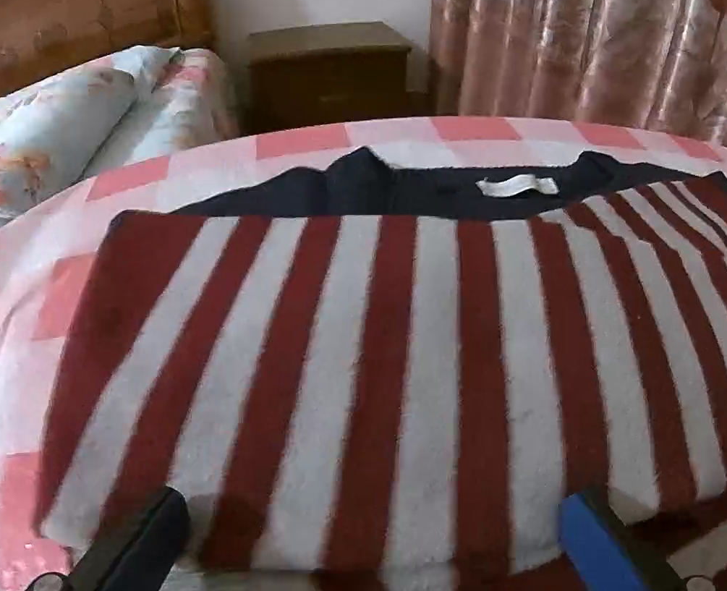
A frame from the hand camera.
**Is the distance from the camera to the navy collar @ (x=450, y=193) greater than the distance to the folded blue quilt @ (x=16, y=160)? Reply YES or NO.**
NO.

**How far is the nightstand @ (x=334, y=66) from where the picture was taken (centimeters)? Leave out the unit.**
116.7

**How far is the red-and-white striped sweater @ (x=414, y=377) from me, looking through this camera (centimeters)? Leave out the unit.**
13.4

